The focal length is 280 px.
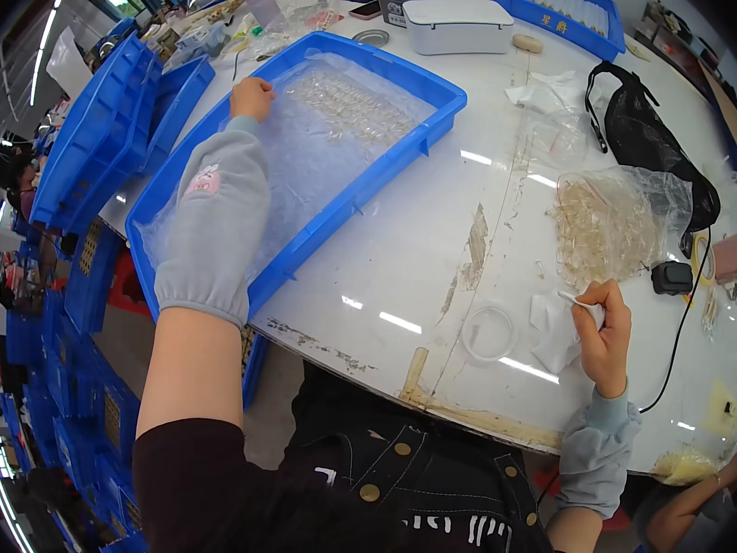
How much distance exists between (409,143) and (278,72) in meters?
0.355

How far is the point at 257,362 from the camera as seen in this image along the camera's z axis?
1.082 meters

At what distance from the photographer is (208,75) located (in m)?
0.527

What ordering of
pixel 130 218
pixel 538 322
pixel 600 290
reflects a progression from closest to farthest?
1. pixel 600 290
2. pixel 538 322
3. pixel 130 218

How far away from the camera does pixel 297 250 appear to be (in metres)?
0.314

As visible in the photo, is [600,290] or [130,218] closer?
[600,290]

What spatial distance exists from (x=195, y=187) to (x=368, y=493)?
32.6 cm

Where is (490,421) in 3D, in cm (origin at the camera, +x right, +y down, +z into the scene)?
(15.4, 18.1, 29.9)

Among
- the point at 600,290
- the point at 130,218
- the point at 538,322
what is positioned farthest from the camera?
the point at 130,218

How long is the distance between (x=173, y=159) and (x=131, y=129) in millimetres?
143

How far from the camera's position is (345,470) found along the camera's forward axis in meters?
0.186

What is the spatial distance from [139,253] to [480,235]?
56.7 centimetres

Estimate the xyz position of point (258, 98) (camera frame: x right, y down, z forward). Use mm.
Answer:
(-170, -280, 355)

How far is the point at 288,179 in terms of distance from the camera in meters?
0.400

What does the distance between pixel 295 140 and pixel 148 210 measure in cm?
33.9

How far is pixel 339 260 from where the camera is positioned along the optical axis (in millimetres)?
374

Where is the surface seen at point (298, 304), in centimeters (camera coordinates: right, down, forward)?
(-9.4, 3.7, 37.4)

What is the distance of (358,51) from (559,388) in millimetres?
603

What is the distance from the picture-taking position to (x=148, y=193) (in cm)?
41.5

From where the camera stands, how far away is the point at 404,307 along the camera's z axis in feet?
1.130

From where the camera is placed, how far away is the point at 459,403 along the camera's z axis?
0.311 metres
